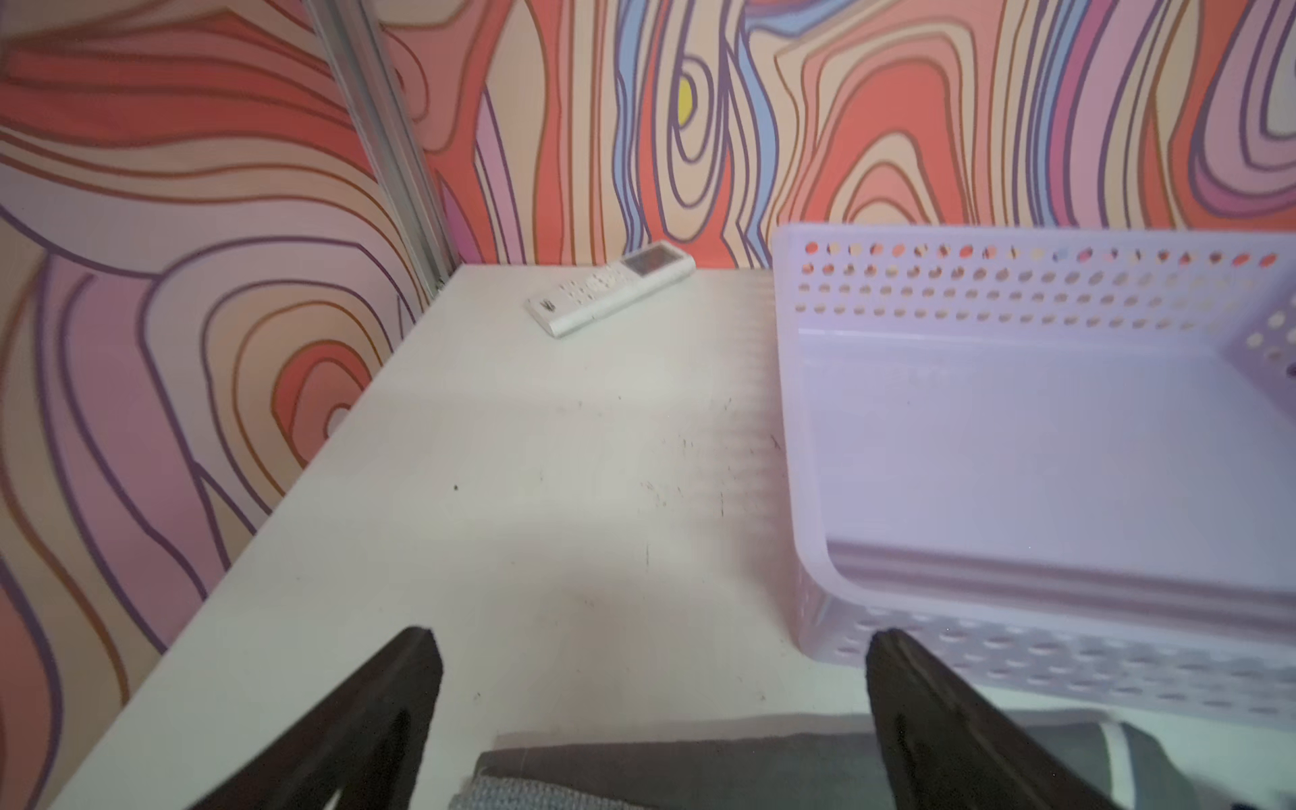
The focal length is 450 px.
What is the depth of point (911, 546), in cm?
23.8
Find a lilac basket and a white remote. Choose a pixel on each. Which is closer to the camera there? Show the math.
Lilac basket: at (1041, 389), depth ≈ 30.7 cm
White remote: at (587, 299), depth ≈ 39.1 cm
Comparison: 30.7 < 39.1
Answer: lilac basket
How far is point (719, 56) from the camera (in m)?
0.38
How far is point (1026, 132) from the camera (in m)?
0.38
